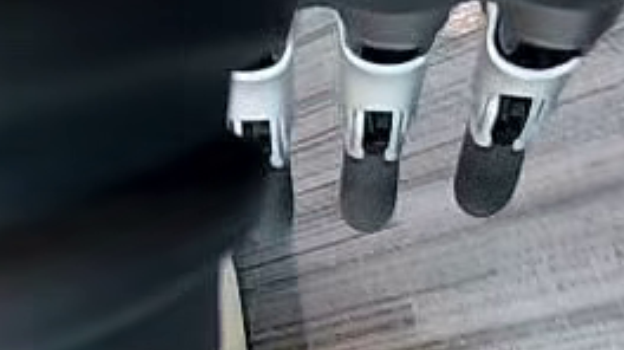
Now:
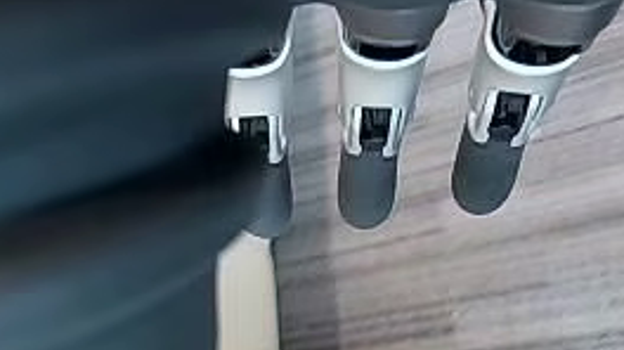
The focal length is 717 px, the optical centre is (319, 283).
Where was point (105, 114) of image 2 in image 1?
on the gripper
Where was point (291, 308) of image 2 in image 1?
[259, 310]
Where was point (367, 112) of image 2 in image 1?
on the gripper
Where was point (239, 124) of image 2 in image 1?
on the gripper
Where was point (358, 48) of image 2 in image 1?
on the gripper
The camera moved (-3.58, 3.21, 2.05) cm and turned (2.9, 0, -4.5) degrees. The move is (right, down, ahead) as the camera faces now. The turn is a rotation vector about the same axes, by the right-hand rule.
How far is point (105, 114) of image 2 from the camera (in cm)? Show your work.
Same point in image 1: it moves with the camera, so can't triangulate
Depth ≈ 5.1 cm
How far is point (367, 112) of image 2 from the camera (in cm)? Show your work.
Same point in image 1: it moves with the camera, so can't triangulate
Depth ≈ 16.0 cm
